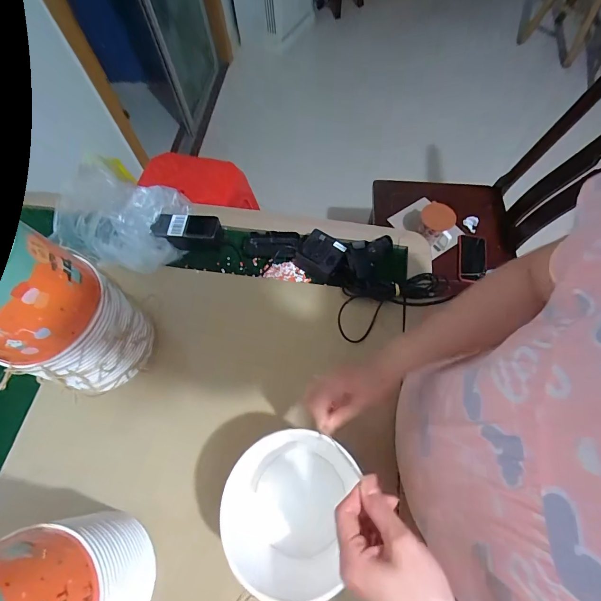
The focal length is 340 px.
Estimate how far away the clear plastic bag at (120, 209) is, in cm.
69.9
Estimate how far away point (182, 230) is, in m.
0.663
